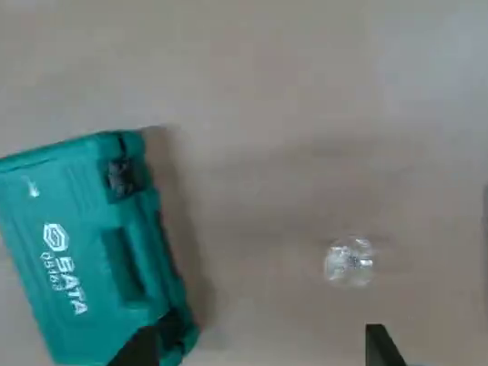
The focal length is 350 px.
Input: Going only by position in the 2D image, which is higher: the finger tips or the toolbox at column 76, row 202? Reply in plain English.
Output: The toolbox at column 76, row 202 is higher in the 2D image.
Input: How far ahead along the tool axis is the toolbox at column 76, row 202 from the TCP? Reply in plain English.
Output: 31.1 cm ahead.
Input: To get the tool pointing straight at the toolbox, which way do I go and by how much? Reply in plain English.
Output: 26.8 cm to the left and 2.0 cm up, roughly.
